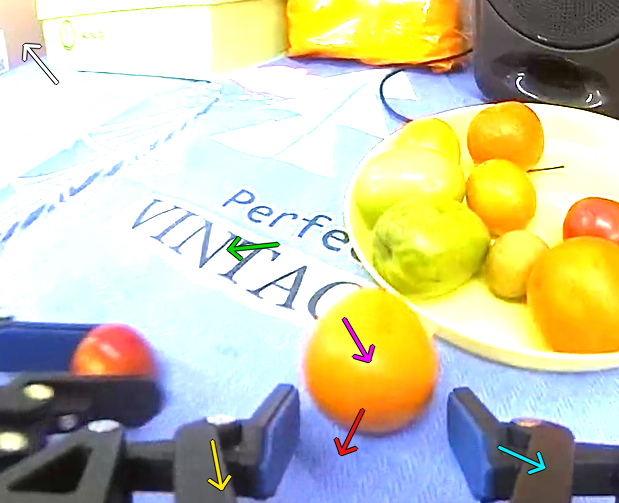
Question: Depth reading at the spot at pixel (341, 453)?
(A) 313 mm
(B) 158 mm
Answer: (B) 158 mm

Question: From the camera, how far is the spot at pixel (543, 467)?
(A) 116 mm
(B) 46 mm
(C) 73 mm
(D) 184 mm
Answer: (C) 73 mm

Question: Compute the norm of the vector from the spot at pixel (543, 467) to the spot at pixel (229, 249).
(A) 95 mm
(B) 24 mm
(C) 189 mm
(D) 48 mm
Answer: (C) 189 mm

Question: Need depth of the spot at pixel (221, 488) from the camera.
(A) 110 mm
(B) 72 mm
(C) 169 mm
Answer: (B) 72 mm

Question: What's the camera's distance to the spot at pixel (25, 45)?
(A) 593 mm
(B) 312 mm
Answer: (A) 593 mm

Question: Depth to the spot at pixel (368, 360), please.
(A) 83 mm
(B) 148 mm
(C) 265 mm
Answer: (B) 148 mm

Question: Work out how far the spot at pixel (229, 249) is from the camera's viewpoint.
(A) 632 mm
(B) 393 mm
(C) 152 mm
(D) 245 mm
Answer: (D) 245 mm

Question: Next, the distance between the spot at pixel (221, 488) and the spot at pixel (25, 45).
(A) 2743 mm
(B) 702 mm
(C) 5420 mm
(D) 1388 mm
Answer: (B) 702 mm

